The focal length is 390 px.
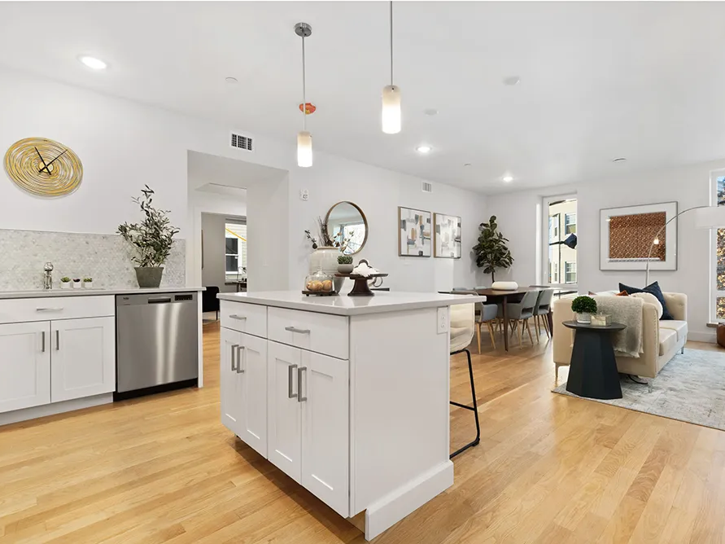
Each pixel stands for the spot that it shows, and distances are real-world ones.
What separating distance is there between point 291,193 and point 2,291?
9.31 feet

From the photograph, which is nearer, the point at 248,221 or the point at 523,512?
the point at 523,512

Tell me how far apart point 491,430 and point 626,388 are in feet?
5.30

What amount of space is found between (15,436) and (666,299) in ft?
21.0

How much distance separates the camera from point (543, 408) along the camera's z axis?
2864 millimetres

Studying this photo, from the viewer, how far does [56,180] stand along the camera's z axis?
128 inches

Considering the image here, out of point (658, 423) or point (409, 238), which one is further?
point (409, 238)

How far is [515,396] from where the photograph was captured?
3.15m

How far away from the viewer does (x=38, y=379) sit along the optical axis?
2.79 m

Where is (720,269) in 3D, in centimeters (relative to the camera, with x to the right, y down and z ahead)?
(518, -4, 548)

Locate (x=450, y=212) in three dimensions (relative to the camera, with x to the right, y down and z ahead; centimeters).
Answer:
(161, -109, 707)

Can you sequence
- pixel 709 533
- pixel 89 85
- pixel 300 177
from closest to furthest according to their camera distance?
pixel 709 533 < pixel 89 85 < pixel 300 177

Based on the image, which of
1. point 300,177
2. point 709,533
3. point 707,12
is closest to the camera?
point 709,533

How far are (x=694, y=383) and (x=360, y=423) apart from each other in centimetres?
354

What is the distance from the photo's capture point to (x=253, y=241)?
5.52 metres

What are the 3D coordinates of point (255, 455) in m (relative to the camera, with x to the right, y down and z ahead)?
(-0.60, 1.03, 2.21)

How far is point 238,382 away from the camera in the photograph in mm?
2183

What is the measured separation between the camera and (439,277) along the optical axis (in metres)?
6.88

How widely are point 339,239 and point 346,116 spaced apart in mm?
1830

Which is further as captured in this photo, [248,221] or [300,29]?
[248,221]

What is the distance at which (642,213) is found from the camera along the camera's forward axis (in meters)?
5.98

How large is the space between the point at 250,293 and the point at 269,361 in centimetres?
60

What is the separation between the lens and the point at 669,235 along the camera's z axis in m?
5.75
